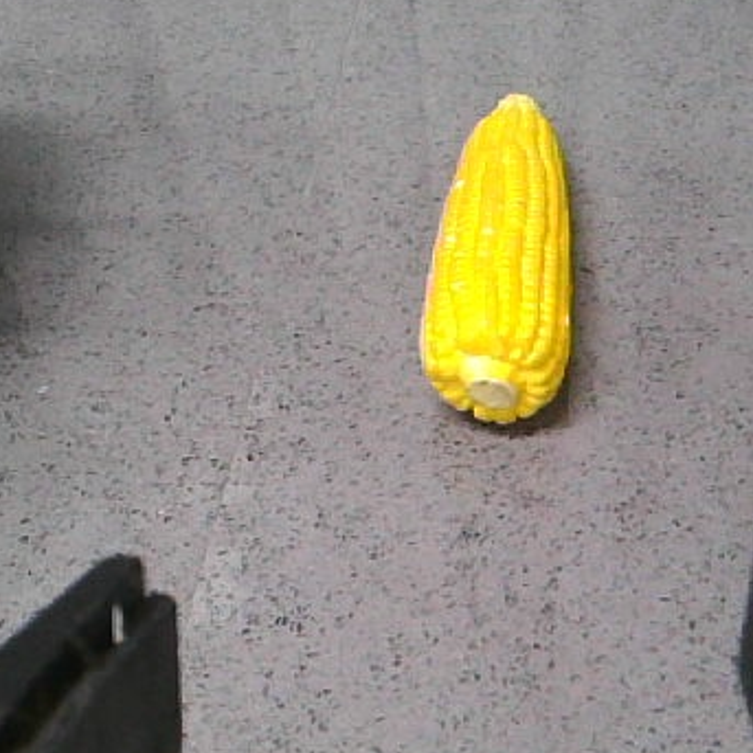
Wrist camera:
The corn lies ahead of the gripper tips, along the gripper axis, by 261 mm.
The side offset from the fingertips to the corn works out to 19 mm to the right.
